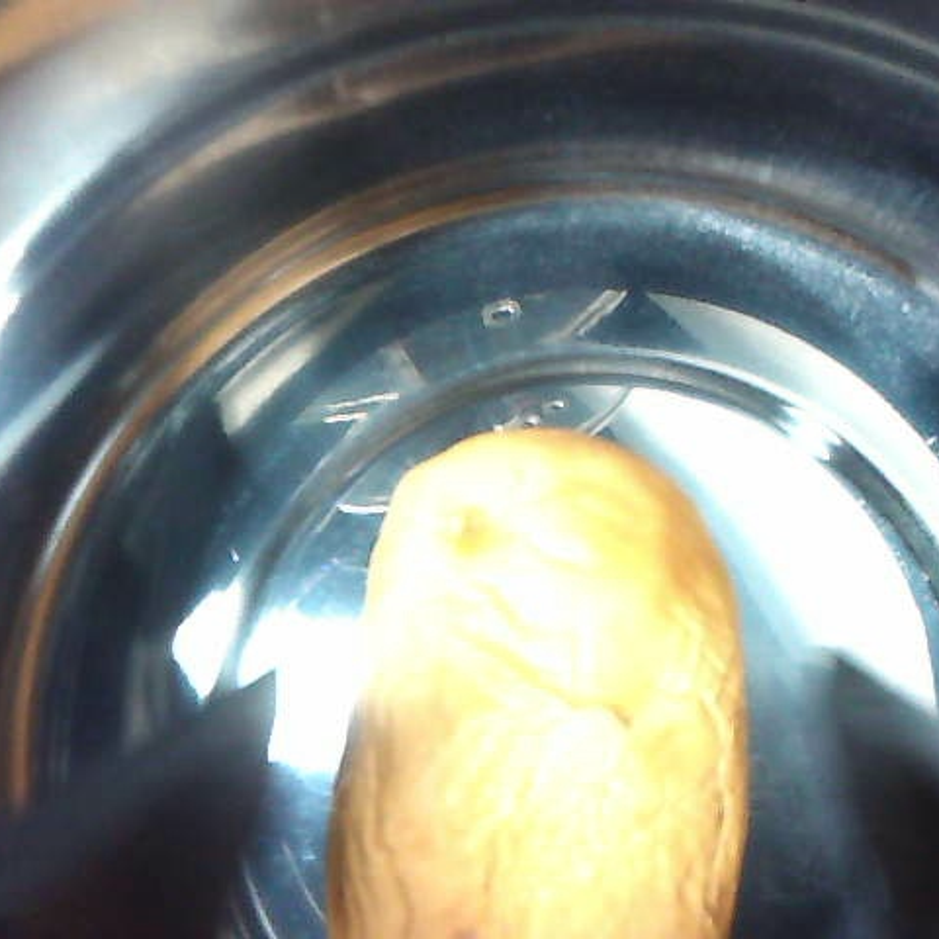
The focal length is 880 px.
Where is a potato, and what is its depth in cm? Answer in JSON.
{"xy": [546, 771], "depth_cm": 8.9}
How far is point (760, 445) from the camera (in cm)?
15.6
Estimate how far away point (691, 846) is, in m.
0.092
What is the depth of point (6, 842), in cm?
7.6
